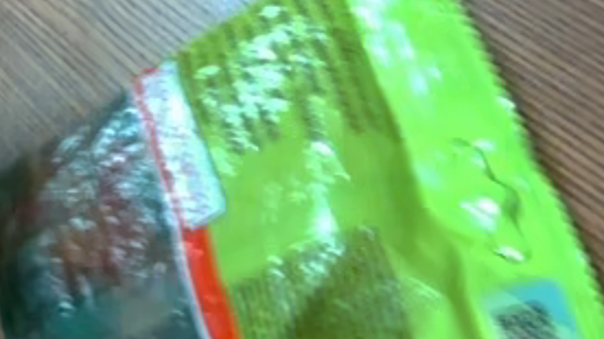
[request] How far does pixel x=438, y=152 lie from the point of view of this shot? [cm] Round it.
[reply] 19
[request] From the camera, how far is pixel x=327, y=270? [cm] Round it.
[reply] 18
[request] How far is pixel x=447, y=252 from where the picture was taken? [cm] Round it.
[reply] 18
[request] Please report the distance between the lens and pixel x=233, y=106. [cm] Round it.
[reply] 20
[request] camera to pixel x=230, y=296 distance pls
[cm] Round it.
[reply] 19
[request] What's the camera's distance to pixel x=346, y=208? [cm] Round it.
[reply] 18
